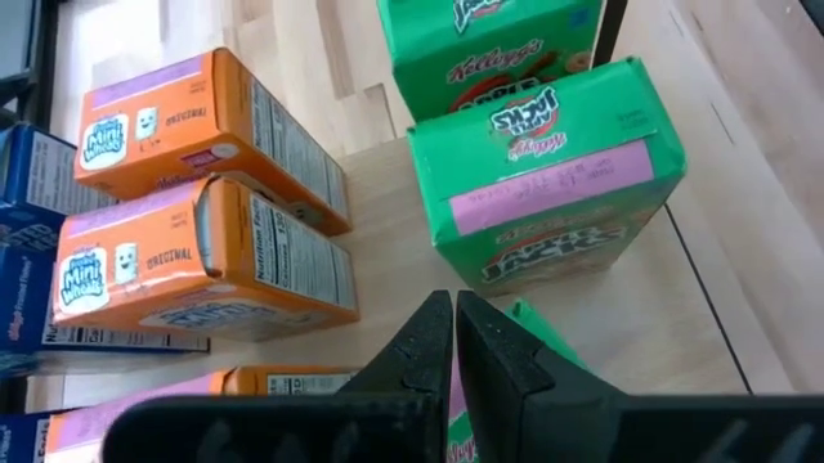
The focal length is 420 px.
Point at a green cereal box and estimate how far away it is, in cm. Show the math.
Pixel: (550, 166)
Opposite edges: (429, 222), (679, 143)
Apparent span = sqrt((679 - 429)**2 + (222 - 143)**2) = 262 px
Physical span ~ 7.0 cm
Depth = focal length * physical span / apparent span = 420 * 7.0 / 262 = 11.2 cm
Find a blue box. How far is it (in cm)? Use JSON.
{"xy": [41, 193], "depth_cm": 18.4}
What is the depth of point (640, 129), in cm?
11.0
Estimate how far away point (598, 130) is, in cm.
11.3
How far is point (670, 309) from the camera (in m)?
0.205
